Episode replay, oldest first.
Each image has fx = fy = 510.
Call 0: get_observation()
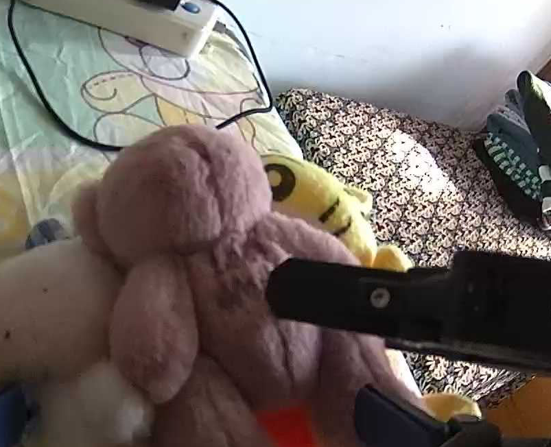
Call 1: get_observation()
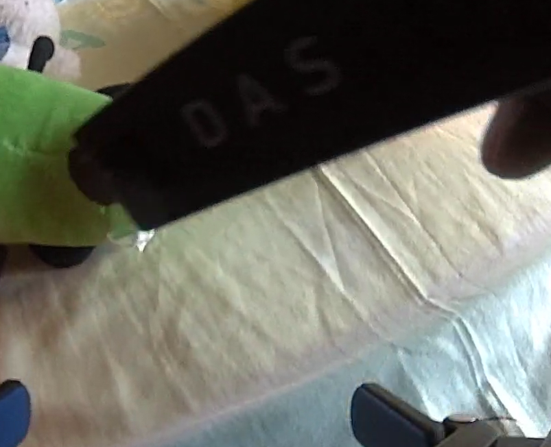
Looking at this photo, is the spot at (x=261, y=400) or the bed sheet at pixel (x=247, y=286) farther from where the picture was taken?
the bed sheet at pixel (x=247, y=286)

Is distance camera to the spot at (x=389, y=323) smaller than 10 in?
yes

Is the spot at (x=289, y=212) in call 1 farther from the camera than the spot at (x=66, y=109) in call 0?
no

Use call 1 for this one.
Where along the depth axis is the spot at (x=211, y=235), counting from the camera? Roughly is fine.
roughly 8 in

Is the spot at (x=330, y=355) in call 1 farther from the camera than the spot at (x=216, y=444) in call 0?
yes

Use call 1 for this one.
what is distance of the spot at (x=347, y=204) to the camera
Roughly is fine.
roughly 9 in

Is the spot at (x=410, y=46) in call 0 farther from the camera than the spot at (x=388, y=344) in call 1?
yes

